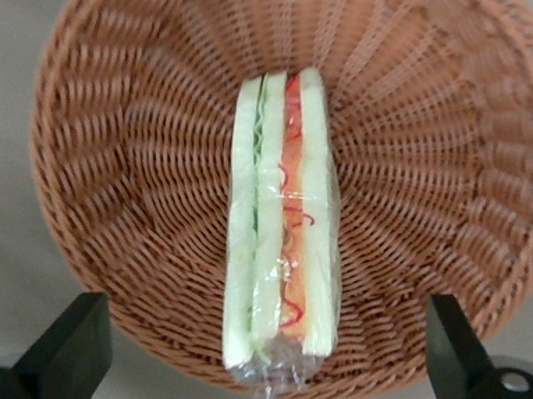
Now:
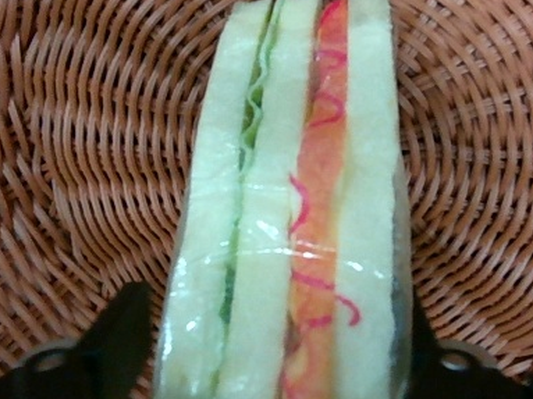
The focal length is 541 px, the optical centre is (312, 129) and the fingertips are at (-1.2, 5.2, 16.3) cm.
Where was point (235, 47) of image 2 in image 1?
[246, 105]
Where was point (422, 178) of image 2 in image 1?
[351, 164]
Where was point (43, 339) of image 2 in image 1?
[147, 279]
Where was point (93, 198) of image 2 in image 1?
[167, 194]
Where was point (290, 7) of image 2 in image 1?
[271, 82]
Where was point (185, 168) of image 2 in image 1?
[221, 171]
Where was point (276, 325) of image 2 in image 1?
[278, 229]
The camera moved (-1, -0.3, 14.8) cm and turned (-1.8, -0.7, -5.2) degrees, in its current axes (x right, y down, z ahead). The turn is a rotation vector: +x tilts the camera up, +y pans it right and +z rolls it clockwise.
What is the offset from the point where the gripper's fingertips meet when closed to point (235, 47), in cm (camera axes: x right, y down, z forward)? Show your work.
Same point in image 1: (246, 105)
Lens distortion: small
With the camera's turn undone = (246, 105) rotated by (1.8, 0.7, 5.2) degrees = (256, 82)
Shift in y = 82 - 47 = 35 px
Pixels from centre = 82 - 129 = -47 px
Depth = (focal length · move down - pixels from centre · move ahead) / shift = (541 · (-0.3) - (-47) · 14.8) / 35 = (-162.3 - (-695.6)) / 35 = 533.3 / 35 = 15.2 cm
Right of the camera = (x - centre x) · depth / focal length = (235 - 312) · 15.2 / 541 = -2.2 cm
Down from the camera = (y - centre y) · depth / focal length = (47 - 129) · 15.2 / 541 = -2.3 cm
Offset = (right, down, depth) - fingertips = (-2.2, -2.3, 15.2) - (-1.2, 5.2, 16.3) = (-1.0, -7.5, -1.1) cm
Between the fingers? no
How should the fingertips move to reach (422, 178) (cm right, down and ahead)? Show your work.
Same point in image 1: (351, 164)
Lens distortion: small
With the camera's turn undone = (351, 164) rotated by (1.8, 0.7, 5.2) degrees = (355, 151)
Shift in x = 355 - 422 = -67 px
Pixels from centre = 355 - 312 = 43 px
Depth = (focal length · move right - pixels from centre · move ahead) / shift = (541 · (-1) - 43 · 14.8) / (-67) = (-541 - 636.4) / (-67) = -1177.4 / (-67) = 17.6 cm
Right of the camera = (x - centre x) · depth / focal length = (422 - 312) · 17.6 / 541 = 3.6 cm
Down from the camera = (y - centre y) · depth / focal length = (178 - 129) · 17.6 / 541 = 1.6 cm
Offset = (right, down, depth) - fingertips = (3.6, 1.6, 17.6) - (-1.2, 5.2, 16.3) = (4.8, -3.6, 1.3) cm
Between the fingers? no
